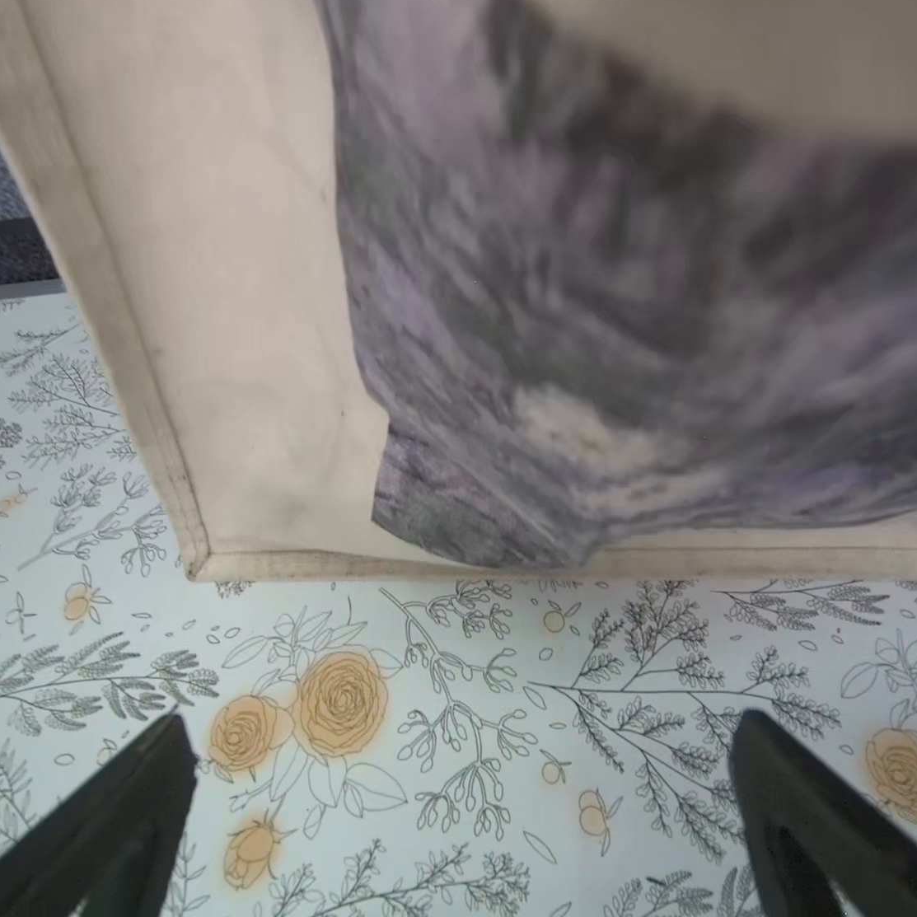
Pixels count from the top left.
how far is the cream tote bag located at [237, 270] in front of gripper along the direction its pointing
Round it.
Approximately 9 centimeters
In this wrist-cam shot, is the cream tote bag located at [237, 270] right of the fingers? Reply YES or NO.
NO
